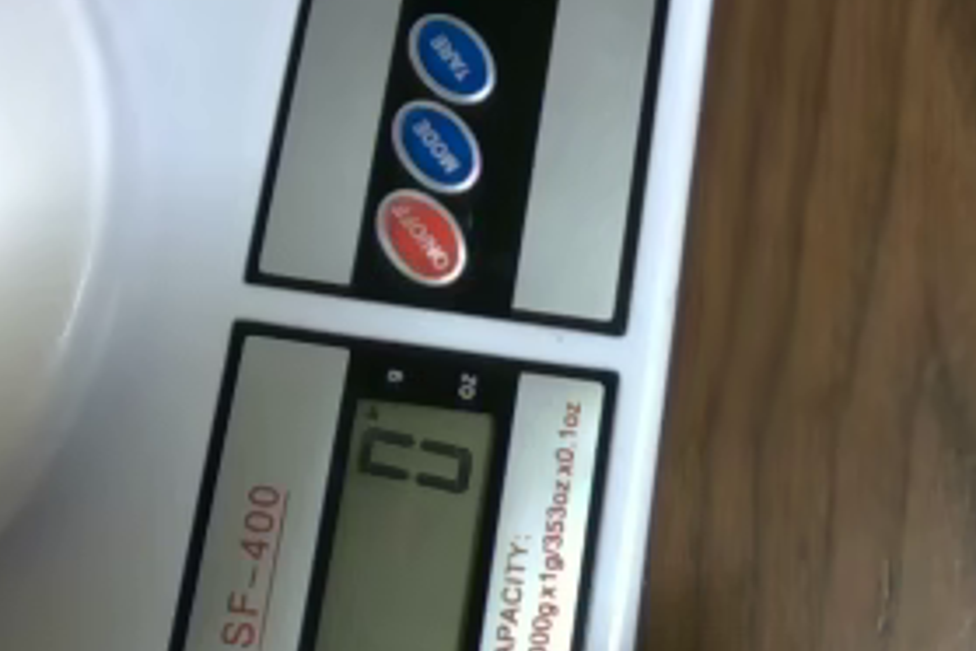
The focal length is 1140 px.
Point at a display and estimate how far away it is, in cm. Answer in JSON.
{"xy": [411, 498], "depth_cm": 16.1}
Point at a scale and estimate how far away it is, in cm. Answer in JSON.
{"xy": [295, 78], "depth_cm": 17.2}
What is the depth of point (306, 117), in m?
0.171
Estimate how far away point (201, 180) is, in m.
0.169
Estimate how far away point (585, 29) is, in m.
0.176
